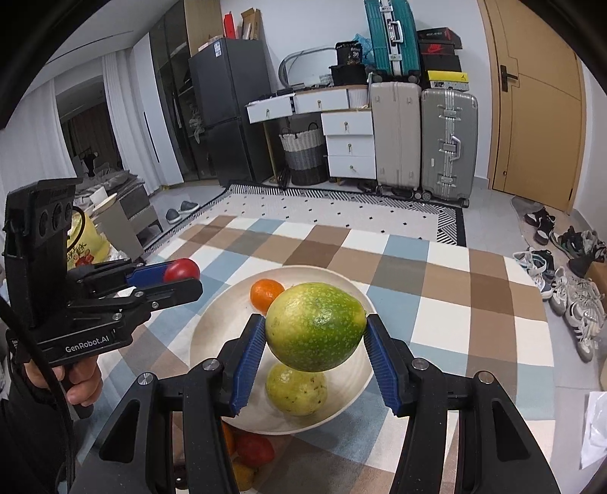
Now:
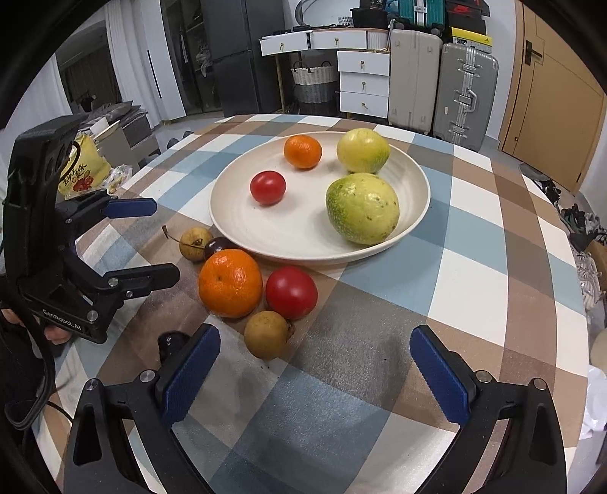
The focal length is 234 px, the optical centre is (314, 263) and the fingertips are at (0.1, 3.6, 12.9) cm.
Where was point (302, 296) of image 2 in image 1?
[263, 454]
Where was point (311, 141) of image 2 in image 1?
[274, 289]
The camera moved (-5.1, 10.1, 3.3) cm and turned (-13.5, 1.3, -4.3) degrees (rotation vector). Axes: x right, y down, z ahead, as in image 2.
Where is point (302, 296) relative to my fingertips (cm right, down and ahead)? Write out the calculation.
Same point in image 1: (263, 454)
Lens distortion: too large to triangulate
Depth ≈ 14.0 cm
Right of the camera = (x - centre x) × depth / focal length = (302 - 314) × 14.0 / 234 = -0.7 cm
Down from the camera = (y - centre y) × depth / focal length = (296 - 263) × 14.0 / 234 = 2.0 cm
From the fingertips = (right, down, depth) - fingertips = (-0.7, 2.0, 14.0) - (0.1, 3.6, 12.9) = (-0.8, -1.6, 1.1) cm
Between the fingers? maybe
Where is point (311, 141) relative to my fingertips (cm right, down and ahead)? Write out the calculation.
Same point in image 1: (274, 289)
Lens distortion: too large to triangulate
Depth ≈ 23.9 cm
Right of the camera ≈ -0.4 cm
Down from the camera ≈ -13.7 cm
From the fingertips = (right, down, depth) - fingertips = (-0.4, -13.7, 23.9) - (0.1, 3.6, 12.9) = (-0.5, -17.3, 11.0) cm
Between the fingers? no
